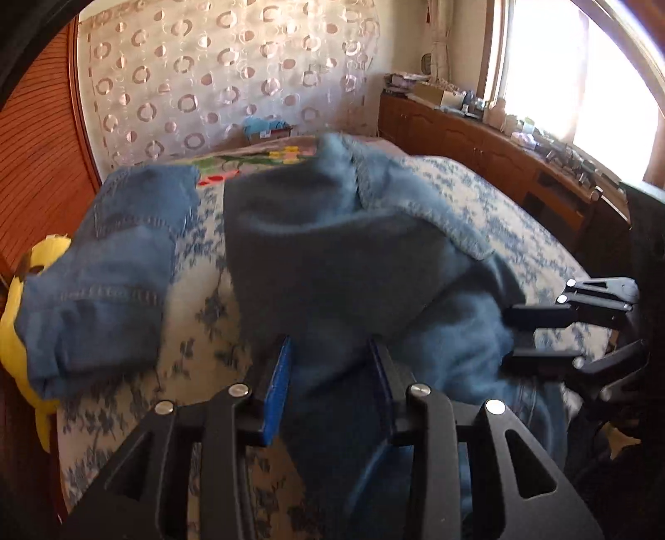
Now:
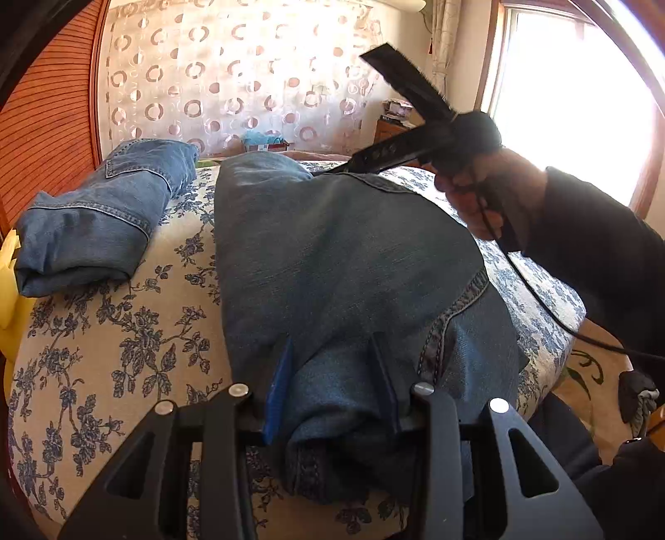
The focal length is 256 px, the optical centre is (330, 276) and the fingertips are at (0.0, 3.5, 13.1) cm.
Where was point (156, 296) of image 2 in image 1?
[187, 384]
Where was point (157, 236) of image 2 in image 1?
[172, 299]
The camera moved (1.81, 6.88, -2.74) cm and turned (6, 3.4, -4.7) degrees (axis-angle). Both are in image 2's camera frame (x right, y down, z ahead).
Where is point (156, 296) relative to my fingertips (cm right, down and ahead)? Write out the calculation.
Same point in image 1: (187, 384)
Lens distortion: too large to triangulate
Depth by eye: about 16.2 cm
Right of the camera: about -13.3 cm
Down from the camera: about 1.6 cm
From the fingertips = (right, down, depth) - fingertips = (-13.3, 1.6, 16.2) - (0.0, 3.5, 13.1) = (-13.3, -1.9, 3.1) cm
Between the fingers? no
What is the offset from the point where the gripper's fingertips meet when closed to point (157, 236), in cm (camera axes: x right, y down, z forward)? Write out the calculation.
Same point in image 1: (172, 299)
Lens distortion: too large to triangulate
Depth by eye: about 21.3 cm
Right of the camera: about -17.4 cm
Down from the camera: about -4.1 cm
From the fingertips = (right, down, depth) - fingertips = (-17.4, -4.1, 21.3) - (0.0, 3.5, 13.1) = (-17.4, -7.6, 8.2) cm
Between the fingers? no
